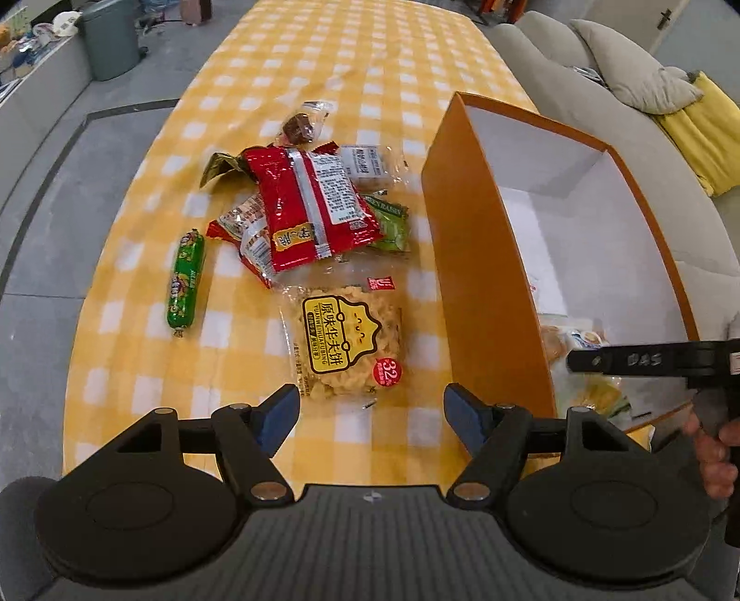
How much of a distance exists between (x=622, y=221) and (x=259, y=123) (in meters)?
0.418

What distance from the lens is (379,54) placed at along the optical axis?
18.29 inches

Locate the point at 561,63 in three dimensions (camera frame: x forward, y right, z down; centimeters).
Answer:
(71.9, 58.1, -73.5)

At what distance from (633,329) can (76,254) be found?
3.534 ft

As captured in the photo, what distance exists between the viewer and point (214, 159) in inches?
10.15

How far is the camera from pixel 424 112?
1.322 feet

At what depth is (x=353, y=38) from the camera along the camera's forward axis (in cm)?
48.3

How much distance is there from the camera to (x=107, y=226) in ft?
2.210

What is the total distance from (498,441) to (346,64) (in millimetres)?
538

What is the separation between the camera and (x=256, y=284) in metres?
0.264

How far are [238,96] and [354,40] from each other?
0.894 feet

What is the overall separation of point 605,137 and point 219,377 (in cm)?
82.2

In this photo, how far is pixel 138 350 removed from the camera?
0.221 m

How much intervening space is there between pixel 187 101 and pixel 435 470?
19.69 inches

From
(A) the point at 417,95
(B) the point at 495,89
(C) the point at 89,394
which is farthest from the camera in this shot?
(B) the point at 495,89

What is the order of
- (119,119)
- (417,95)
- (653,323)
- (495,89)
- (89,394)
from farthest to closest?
1. (119,119)
2. (495,89)
3. (417,95)
4. (653,323)
5. (89,394)

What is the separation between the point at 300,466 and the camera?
0.220 metres

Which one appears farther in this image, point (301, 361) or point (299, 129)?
point (299, 129)

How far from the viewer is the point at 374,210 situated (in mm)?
285

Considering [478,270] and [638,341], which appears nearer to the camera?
[478,270]

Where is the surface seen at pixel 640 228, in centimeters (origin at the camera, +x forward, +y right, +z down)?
(26.5, 27.8, -8.1)

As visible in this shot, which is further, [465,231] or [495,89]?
[495,89]

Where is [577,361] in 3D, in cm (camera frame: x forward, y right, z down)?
(24.2, 17.0, 4.4)
